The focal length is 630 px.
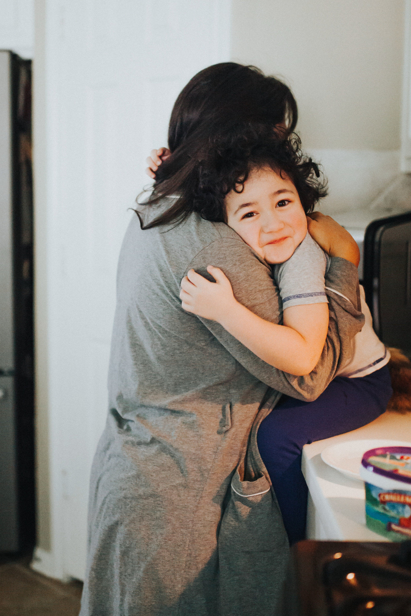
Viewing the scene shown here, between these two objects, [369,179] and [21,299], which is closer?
[369,179]

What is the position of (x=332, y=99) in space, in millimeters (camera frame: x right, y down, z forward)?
(355, -584, 1768)

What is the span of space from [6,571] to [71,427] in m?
0.64

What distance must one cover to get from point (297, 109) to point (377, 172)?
0.53 meters

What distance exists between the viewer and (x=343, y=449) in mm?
1049

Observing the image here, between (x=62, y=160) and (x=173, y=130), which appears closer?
(x=173, y=130)

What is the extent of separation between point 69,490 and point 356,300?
4.94 ft

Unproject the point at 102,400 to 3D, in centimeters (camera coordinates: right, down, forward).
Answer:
(-35, 31, 213)

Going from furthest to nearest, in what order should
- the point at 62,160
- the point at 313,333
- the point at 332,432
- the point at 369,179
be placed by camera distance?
the point at 62,160 > the point at 369,179 > the point at 332,432 > the point at 313,333

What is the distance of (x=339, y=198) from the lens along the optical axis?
181 centimetres

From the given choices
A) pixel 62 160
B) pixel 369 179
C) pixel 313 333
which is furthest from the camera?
pixel 62 160

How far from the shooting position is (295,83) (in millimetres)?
1769

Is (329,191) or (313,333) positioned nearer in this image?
(313,333)

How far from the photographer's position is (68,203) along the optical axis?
2.12 m

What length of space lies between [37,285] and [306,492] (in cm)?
139

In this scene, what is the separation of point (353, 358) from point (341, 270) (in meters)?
0.17

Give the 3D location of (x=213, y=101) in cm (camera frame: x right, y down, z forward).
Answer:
(1, -36, 108)

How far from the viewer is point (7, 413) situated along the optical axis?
89.1 inches

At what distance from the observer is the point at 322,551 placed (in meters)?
0.66

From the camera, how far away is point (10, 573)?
234 centimetres

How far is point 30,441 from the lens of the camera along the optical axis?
2488 mm

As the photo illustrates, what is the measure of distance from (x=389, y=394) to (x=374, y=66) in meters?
0.96

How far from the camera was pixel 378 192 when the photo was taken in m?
1.80
